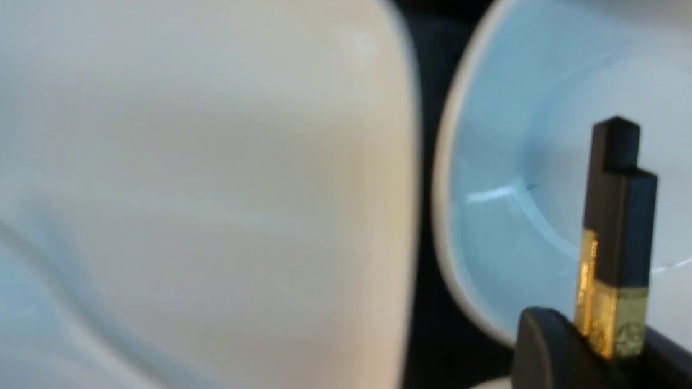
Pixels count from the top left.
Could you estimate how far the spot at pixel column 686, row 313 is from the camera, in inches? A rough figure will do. 7 in
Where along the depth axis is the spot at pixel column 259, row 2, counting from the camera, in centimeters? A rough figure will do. 18 cm
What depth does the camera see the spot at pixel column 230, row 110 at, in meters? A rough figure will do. 0.19 m
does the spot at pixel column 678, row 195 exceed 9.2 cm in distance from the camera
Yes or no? yes
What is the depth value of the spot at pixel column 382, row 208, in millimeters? 188 mm
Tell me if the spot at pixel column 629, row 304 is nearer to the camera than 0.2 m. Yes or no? yes
